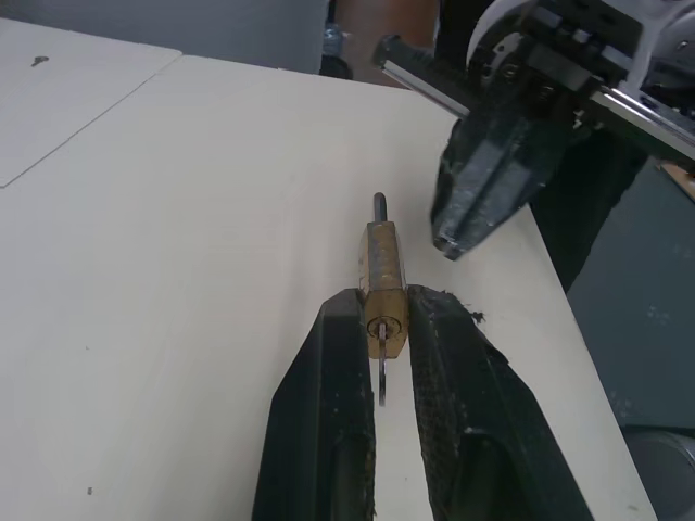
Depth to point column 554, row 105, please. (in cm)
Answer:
13.7
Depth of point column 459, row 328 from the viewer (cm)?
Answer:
7.7
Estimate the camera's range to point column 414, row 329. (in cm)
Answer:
9.1
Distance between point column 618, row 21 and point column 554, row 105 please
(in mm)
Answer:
31
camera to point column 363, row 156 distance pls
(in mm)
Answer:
380
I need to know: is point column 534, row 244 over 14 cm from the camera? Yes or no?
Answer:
yes
